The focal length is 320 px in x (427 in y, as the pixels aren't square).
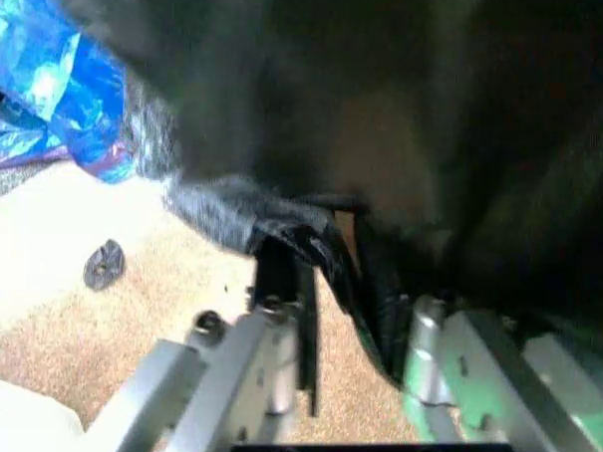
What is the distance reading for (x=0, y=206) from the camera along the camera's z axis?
1.891 ft

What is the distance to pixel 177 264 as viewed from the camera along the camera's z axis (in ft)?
1.609

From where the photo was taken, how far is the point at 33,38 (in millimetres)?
484

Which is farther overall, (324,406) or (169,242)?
(169,242)

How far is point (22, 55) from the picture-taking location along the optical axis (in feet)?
1.580

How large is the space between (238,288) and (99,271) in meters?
0.223

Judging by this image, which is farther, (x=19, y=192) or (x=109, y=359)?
(x=19, y=192)

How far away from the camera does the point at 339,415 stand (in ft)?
1.287

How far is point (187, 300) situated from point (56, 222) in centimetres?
28.5

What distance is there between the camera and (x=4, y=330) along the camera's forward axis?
46.4 centimetres

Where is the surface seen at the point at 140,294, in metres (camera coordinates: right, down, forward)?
(-0.239, 0.076, 0.468)

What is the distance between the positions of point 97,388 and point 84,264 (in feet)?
0.530

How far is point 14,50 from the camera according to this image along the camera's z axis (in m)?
0.478

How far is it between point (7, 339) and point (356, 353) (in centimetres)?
50.3

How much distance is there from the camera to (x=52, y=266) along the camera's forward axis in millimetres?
502

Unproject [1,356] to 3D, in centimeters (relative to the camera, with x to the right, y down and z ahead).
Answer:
(-43.1, 14.1, 44.6)

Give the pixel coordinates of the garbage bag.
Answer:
[375, 107]
